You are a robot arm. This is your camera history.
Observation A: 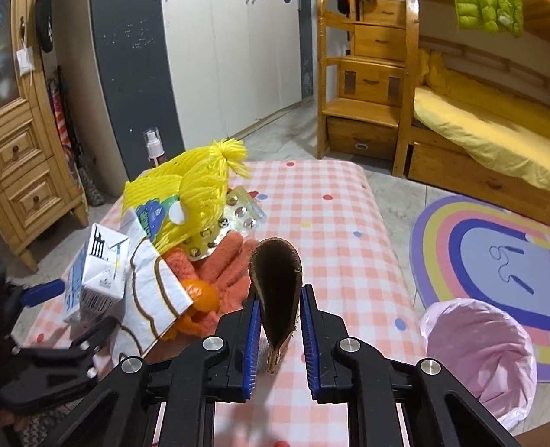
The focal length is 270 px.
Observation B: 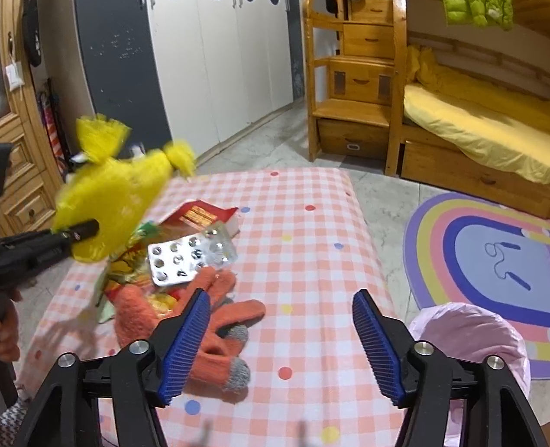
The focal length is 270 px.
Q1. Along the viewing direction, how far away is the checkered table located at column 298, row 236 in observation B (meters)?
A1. About 0.347 m.

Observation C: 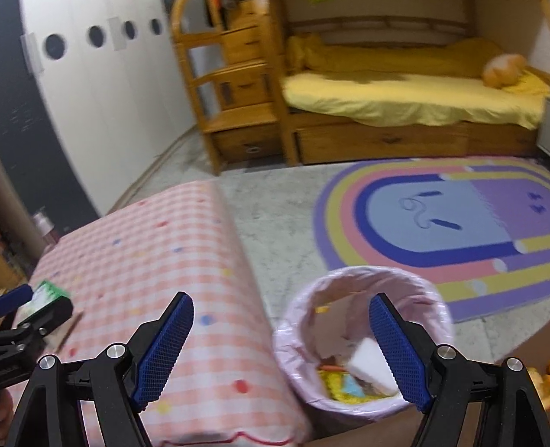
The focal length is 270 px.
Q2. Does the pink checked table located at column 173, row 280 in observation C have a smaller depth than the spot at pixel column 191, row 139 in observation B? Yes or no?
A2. Yes.

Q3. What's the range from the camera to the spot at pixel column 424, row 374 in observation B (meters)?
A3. About 0.059 m.

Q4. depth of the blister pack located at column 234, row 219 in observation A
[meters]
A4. About 0.280 m.

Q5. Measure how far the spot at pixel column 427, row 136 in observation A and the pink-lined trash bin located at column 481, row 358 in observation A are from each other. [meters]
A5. About 1.025 m.

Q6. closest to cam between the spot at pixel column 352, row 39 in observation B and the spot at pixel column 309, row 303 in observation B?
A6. The spot at pixel column 309, row 303 in observation B.

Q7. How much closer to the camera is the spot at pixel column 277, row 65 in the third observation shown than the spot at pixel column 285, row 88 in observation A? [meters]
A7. 1.010 m.

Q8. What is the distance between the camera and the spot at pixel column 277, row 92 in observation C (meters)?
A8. About 1.161 m.

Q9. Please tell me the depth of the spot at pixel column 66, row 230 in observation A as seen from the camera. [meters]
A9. About 1.103 m.

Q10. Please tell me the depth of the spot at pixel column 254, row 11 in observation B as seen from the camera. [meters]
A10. About 1.505 m.

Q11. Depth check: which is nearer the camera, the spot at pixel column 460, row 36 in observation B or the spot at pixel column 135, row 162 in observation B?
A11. The spot at pixel column 135, row 162 in observation B.

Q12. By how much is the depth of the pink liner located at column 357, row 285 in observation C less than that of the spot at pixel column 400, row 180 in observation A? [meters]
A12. 0.774 m.

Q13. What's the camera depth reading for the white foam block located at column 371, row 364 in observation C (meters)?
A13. About 0.386 m.

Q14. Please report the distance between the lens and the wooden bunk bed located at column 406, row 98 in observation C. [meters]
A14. About 1.051 m.

